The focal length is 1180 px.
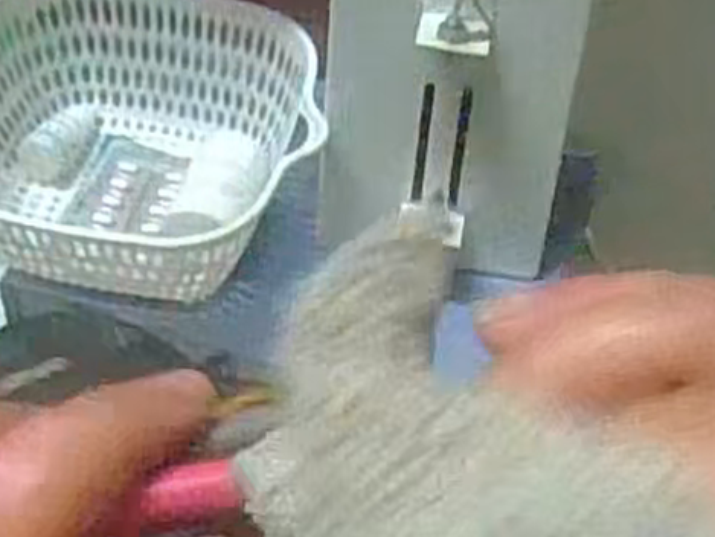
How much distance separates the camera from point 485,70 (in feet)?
1.736

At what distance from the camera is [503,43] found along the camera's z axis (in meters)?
0.521

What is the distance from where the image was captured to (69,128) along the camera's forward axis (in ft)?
2.025

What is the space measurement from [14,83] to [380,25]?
20.0 centimetres

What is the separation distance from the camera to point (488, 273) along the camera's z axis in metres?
0.571

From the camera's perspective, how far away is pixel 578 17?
1.667 feet

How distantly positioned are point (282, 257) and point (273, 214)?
0.022 meters

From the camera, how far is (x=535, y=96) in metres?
0.528

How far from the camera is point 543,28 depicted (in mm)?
513

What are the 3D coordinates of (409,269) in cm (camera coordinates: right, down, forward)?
(0.8, 0.0, 17.5)

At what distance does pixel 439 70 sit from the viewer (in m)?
0.534

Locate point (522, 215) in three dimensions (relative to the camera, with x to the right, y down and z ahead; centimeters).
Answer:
(7.8, -2.5, 55.5)

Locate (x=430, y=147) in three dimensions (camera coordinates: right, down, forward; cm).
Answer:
(3.4, -5.6, 55.1)

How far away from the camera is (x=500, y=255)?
0.564 metres

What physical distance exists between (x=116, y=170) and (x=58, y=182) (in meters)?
0.029

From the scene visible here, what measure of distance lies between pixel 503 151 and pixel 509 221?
35 mm

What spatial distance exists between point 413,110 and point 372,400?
16.17 inches
